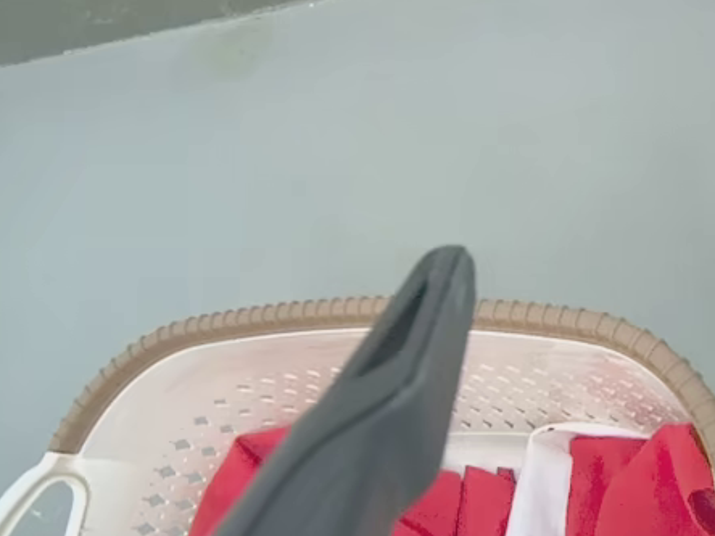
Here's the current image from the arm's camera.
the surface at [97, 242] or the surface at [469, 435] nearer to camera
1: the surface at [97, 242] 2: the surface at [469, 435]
2

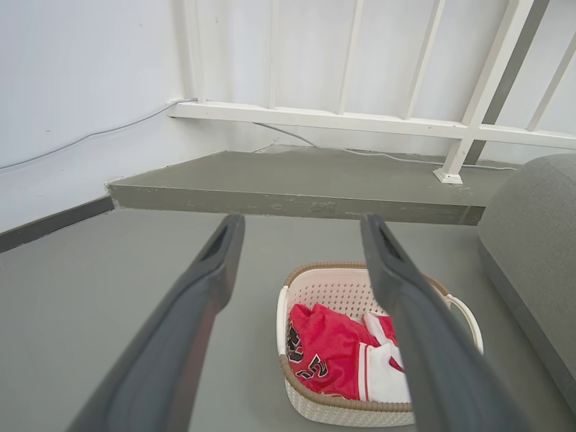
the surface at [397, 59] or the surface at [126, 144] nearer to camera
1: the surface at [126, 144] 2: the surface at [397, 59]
1

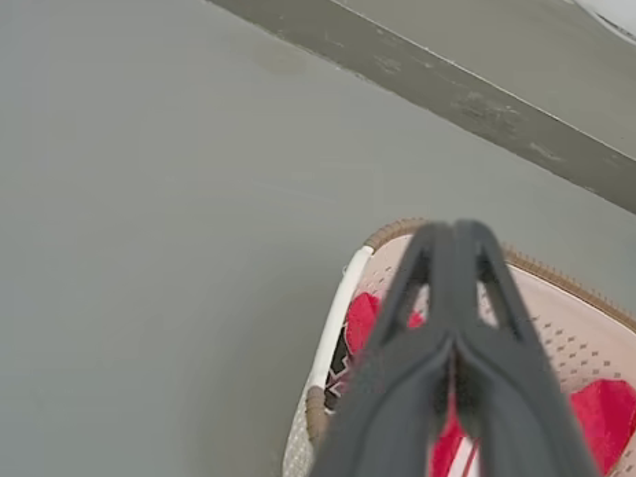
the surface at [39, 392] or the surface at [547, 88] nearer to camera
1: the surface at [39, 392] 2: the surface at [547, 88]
1

